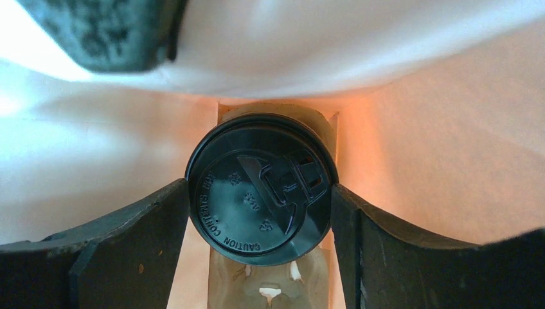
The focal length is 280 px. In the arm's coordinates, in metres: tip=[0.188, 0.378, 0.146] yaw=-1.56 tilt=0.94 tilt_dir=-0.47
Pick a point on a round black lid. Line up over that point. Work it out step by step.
Round black lid: at (261, 172)
Going straight down, the gripper lands at: (258, 186)
Error right in the picture ≈ -0.001 m
Error up in the picture ≈ 0.009 m
Picture right, in the arm's axes = (cos(yaw), sin(yaw)) = (cos(-1.56), sin(-1.56)) = (0.011, -1.000)
Picture up, in the arm's axes = (-sin(yaw), cos(yaw)) = (1.000, 0.011)
Move = error right × picture right + error up × picture up = -0.001 × (0.011, -1.000) + 0.009 × (1.000, 0.011) = (0.009, 0.001) m
Goal = tip + move = (0.188, 0.378) + (0.009, 0.001) = (0.197, 0.379) m
Distance to move = √(0.009² + 0.001²) = 0.009 m
Lined up before the move (within 0.02 m)? 0.009 < 0.02, so yes
